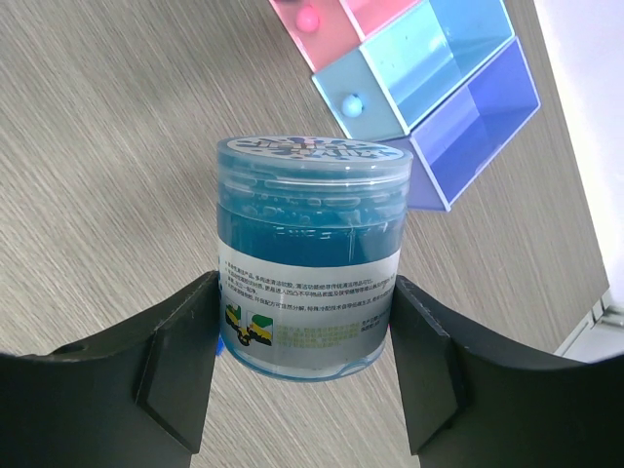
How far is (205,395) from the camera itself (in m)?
0.117

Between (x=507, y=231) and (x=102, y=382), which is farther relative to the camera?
(x=507, y=231)

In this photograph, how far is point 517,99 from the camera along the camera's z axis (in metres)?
0.378

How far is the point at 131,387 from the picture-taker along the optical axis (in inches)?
2.74

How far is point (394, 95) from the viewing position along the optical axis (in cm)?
37.2

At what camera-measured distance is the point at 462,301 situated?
445mm

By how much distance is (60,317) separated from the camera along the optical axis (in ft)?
0.858

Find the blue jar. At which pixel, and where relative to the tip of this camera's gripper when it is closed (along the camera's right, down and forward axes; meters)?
[310, 258], offset (0.002, -0.011, -0.045)

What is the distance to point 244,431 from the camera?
33.0 cm

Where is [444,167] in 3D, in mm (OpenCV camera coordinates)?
(129, -66, 377)

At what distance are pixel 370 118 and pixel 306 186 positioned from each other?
23.4 cm

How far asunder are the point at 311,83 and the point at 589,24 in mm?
367

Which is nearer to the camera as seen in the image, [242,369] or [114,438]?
[114,438]

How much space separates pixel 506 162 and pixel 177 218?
38.8cm

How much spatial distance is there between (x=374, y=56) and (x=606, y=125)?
1.159ft

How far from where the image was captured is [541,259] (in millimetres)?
511

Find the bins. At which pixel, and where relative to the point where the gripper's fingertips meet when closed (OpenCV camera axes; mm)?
(429, 73), offset (122, -183, 242)

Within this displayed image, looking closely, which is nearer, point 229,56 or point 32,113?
point 32,113

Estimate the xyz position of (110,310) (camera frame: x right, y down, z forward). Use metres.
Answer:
(-0.147, 0.056, 0.276)
